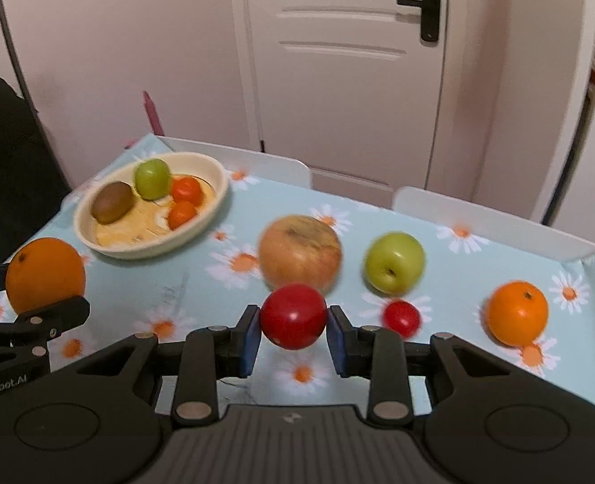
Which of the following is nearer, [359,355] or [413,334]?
[359,355]

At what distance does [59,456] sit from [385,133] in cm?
131.8

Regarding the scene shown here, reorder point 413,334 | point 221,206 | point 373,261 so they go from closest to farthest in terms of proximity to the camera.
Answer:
point 413,334 < point 373,261 < point 221,206

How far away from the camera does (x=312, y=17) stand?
1.030 meters

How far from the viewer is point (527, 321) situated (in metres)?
0.218

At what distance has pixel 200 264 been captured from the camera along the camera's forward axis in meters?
0.333

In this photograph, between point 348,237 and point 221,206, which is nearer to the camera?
point 348,237

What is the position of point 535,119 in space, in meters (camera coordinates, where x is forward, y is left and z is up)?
(0.393, -0.367, 0.183)

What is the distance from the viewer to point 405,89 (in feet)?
3.484

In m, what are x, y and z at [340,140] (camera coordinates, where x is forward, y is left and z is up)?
(1.333, -0.177, 0.416)

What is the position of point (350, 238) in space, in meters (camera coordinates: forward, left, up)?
(0.349, -0.056, 0.003)

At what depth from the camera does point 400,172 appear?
1.298 metres

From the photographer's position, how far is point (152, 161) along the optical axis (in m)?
0.397

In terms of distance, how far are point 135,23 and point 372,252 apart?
997 mm

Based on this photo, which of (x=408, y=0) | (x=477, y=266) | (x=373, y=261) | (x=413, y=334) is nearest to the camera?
(x=413, y=334)

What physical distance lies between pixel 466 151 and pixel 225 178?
1.042 metres

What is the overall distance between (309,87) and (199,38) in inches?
18.53

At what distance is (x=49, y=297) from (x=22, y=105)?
66.4cm

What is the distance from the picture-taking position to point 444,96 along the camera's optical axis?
3.308ft

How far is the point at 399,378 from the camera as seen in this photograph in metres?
0.070

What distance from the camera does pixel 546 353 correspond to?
0.227 metres

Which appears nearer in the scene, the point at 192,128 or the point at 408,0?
the point at 408,0

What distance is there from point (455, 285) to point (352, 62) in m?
1.055
